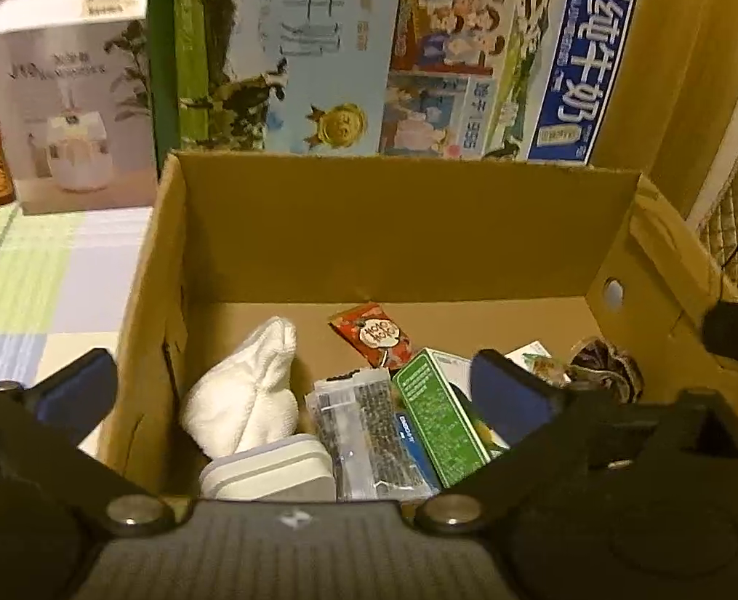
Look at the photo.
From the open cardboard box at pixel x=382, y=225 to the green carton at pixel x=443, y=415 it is 13.5 centimetres.
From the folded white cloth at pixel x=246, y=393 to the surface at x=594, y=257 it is 29.6 centimetres.
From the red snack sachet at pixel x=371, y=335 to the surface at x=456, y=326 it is 7.6 centimetres.
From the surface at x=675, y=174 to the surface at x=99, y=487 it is 103.7 centimetres.
